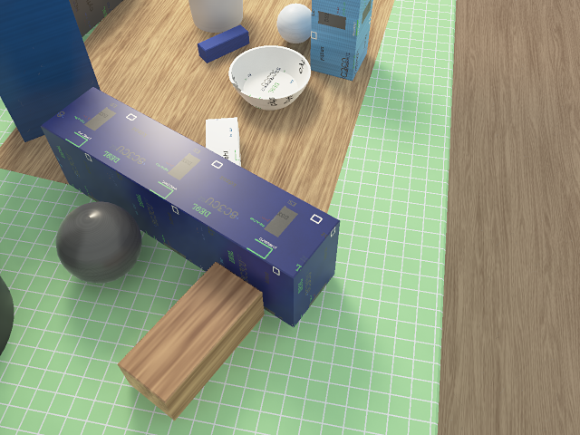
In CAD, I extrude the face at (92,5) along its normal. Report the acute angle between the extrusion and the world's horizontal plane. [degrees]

0

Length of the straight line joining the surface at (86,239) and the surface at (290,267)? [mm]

146

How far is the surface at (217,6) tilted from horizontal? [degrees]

88

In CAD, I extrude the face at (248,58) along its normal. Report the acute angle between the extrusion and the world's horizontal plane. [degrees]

22

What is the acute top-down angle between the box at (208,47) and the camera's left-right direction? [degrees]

37

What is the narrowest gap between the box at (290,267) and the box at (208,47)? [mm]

138

